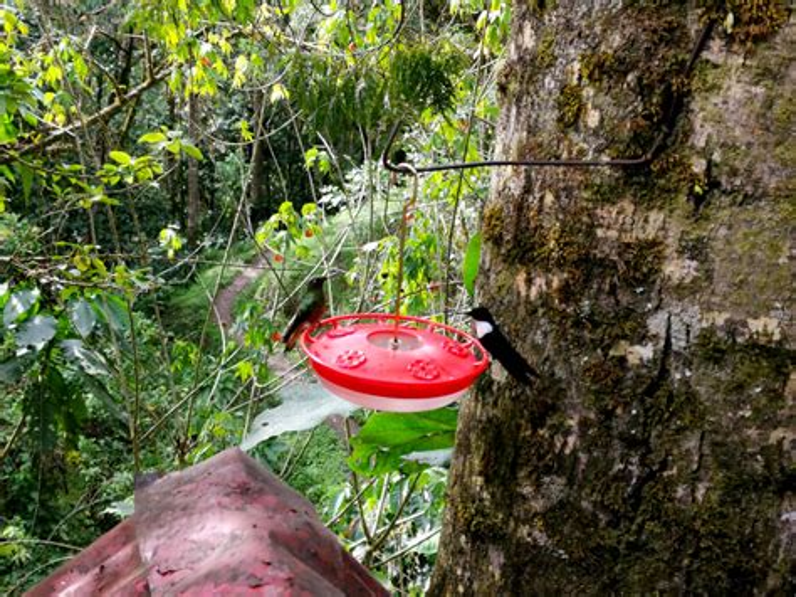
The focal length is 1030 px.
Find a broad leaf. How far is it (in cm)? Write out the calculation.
Position in the image: (296, 412)
Opposite edges: (240, 444), (345, 401)
Size in pixels = sqrt((345 - 240)^2 + (444 - 401)^2) = 113 px
True size: about 15.8 cm
Depth = focal length * true size / size in pixels = 1030 * 15.8 / 113 = 144.0 cm
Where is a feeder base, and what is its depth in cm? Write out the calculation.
Position in the image: (388, 401)
Opposite edges: (321, 384), (464, 394)
Size in pixels = sqrt((464 - 321)^2 + (394 - 384)^2) = 143 px
True size: about 14.5 cm
Depth = focal length * true size / size in pixels = 1030 * 14.5 / 143 = 104.4 cm
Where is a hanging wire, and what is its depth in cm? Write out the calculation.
Position in the image: (403, 241)
Opposite edges: (393, 348), (410, 165)
Size in pixels = sqrt((410 - 393)^2 + (348 - 165)^2) = 184 px
True size: about 19.1 cm
Depth = focal length * true size / size in pixels = 1030 * 19.1 / 184 = 106.9 cm
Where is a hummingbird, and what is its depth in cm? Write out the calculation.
Position in the image: (501, 345)
Opposite edges: (471, 310), (529, 384)
Size in pixels = sqrt((529 - 471)^2 + (384 - 310)^2) = 94 px
True size: about 9.0 cm
Depth = focal length * true size / size in pixels = 1030 * 9.0 / 94 = 98.6 cm
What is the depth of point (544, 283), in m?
0.983
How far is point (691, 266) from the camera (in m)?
0.910
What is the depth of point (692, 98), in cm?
90.4
